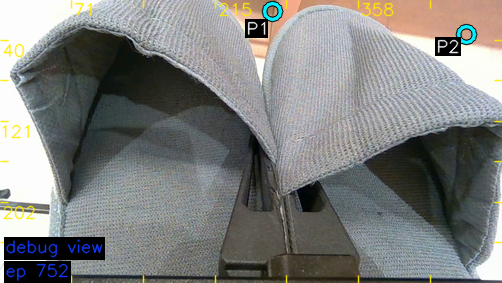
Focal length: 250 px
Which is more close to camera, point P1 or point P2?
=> Point P1.
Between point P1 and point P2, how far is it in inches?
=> 23.2 inches.
